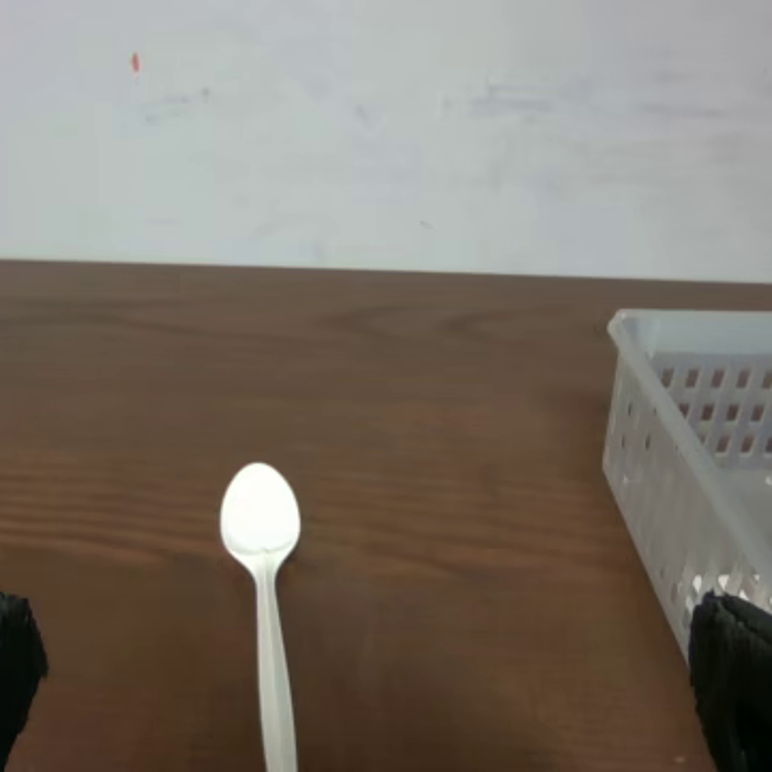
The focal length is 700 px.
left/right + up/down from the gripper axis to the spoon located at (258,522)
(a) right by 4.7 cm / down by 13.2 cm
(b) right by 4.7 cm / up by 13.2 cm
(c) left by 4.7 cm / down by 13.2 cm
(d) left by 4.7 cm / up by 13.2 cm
(c)
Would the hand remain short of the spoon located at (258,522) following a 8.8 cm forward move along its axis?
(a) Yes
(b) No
(a)
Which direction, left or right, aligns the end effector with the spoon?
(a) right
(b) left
(b)
